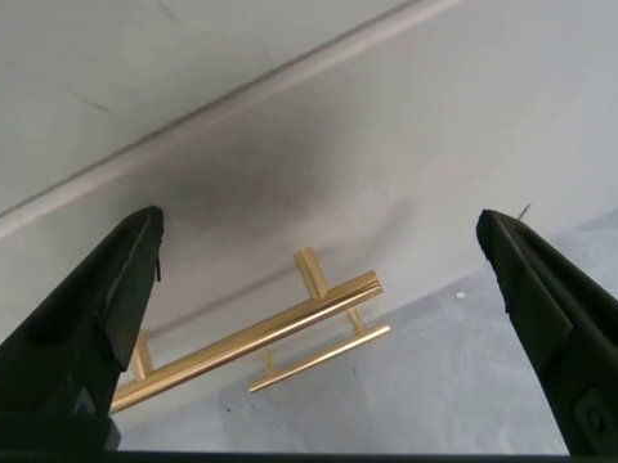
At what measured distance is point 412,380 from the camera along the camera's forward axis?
607 mm

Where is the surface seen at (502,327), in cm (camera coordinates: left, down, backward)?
(-26.9, 13.4, -59.7)

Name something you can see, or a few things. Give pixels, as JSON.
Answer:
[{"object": "gold drawer handle", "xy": [268, 332]}]

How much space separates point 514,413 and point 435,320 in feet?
0.49

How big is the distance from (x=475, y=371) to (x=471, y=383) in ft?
0.06

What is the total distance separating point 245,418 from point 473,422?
0.33 metres

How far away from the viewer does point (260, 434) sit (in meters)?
0.65

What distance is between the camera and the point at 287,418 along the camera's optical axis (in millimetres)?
640

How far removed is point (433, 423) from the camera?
581 millimetres

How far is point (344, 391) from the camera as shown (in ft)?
2.06

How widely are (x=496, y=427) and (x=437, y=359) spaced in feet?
0.35

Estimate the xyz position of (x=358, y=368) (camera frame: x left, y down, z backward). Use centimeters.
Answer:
(-7.3, 20.4, -63.3)

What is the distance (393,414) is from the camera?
60.0cm

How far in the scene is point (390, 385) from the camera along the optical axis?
24.14 inches

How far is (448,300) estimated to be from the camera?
24.69 inches
